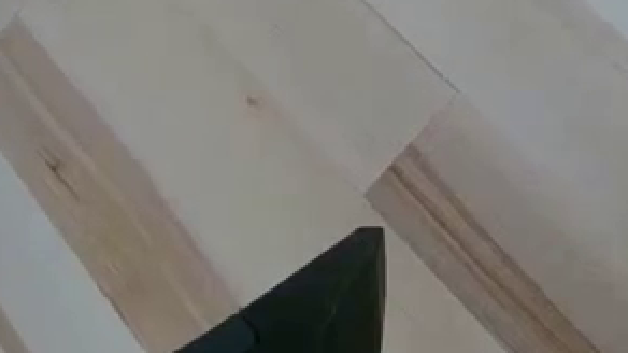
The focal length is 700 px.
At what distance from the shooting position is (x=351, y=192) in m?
0.226

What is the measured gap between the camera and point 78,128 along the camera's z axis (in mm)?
277

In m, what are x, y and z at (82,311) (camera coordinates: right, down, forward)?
(-0.079, 0.047, 0.270)

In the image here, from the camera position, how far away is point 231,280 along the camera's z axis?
0.244 m

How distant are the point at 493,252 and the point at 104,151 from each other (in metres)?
0.146

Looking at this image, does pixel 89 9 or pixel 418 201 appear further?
pixel 89 9

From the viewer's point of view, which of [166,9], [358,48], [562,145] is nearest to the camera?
[562,145]

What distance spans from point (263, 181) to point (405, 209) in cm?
5.0

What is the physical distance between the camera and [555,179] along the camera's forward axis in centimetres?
19.8

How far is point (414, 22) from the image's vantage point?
0.221m

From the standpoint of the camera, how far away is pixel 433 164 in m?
0.215

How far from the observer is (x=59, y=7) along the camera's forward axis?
285mm

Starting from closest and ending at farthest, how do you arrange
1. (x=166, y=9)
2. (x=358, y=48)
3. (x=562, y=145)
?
(x=562, y=145)
(x=358, y=48)
(x=166, y=9)

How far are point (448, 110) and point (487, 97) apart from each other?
0.041 ft

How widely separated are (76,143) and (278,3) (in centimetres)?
9.3

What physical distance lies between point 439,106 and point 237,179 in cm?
7.3

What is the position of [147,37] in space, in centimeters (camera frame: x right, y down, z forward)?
(-5.8, -5.0, 26.6)

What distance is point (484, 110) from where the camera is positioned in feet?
0.684

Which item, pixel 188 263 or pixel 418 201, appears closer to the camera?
pixel 418 201

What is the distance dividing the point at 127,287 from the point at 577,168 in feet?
0.518

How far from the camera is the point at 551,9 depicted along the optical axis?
0.201 metres

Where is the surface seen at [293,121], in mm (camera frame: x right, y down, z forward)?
(-6, -18, 237)

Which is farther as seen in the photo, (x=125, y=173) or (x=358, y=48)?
(x=125, y=173)
